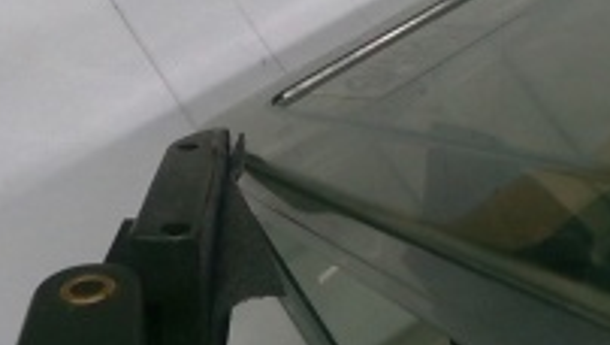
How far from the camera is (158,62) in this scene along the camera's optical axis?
18.0 centimetres

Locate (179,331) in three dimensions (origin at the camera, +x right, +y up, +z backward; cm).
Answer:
(-1.4, -1.8, -7.4)

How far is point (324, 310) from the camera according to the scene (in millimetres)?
168

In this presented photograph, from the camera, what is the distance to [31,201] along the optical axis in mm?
165

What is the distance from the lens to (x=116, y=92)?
176mm

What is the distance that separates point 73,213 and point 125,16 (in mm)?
58

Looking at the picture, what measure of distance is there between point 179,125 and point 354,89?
0.162 ft

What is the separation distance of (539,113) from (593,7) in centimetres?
4.2

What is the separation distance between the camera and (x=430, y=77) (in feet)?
0.622

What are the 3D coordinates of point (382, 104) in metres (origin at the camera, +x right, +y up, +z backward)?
(0.021, 0.019, -0.181)

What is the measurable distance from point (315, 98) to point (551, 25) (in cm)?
7.9

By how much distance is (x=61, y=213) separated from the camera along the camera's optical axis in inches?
6.52

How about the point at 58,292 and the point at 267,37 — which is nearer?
the point at 58,292

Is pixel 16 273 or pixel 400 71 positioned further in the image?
pixel 400 71

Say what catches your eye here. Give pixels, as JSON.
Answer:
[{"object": "smoky clear lid", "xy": [596, 95]}]

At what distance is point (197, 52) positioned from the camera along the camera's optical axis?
183 mm

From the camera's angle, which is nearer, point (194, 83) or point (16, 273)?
point (16, 273)

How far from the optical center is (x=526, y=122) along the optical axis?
19.5 centimetres
